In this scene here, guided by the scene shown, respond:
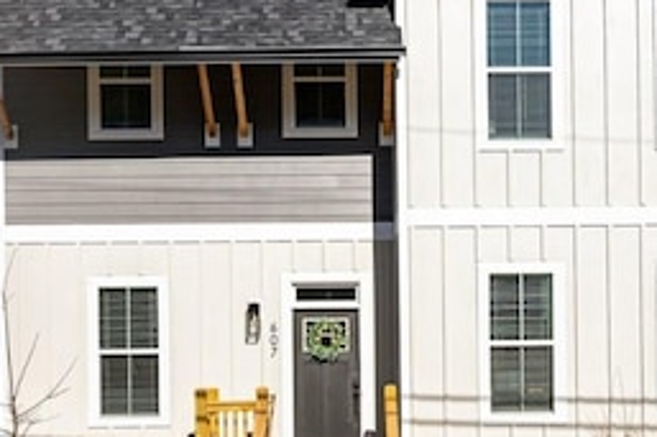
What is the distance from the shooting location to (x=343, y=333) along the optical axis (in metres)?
14.9

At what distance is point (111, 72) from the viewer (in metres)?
15.1

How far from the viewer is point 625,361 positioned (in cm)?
1383

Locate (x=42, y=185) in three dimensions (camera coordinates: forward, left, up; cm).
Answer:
(1494, 344, 40)

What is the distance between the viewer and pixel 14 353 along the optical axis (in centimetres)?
1484

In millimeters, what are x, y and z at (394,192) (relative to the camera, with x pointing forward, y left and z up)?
(14663, -797, 308)

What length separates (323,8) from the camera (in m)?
14.6

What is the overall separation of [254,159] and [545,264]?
3.73 meters

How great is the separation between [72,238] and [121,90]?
191cm

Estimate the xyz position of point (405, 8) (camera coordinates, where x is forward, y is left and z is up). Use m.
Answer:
(13.99, -0.88, 2.40)

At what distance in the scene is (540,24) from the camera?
45.8 ft

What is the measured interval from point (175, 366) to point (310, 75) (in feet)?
12.7

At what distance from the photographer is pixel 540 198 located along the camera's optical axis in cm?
1391

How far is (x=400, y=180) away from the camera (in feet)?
45.8

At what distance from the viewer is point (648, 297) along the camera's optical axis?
13872 millimetres

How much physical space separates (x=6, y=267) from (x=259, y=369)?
128 inches

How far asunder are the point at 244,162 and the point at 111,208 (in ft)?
5.54

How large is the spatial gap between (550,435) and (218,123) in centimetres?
539
